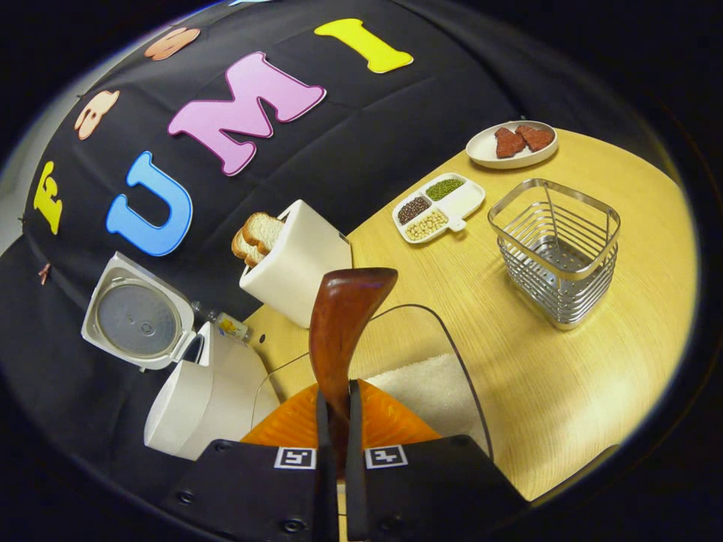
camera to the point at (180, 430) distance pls It's roughly 15.2 centimeters from the lens.
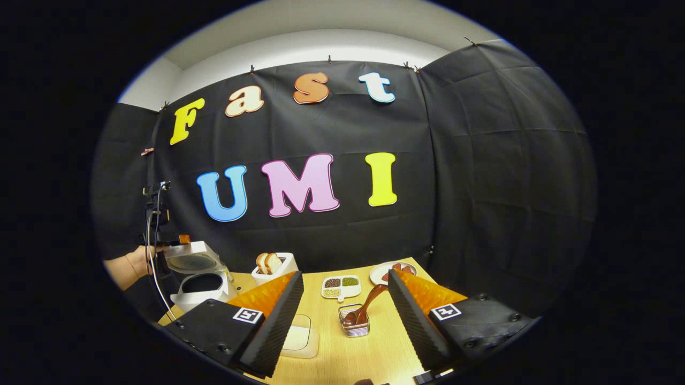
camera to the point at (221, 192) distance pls It's roughly 75.6 centimeters from the lens.
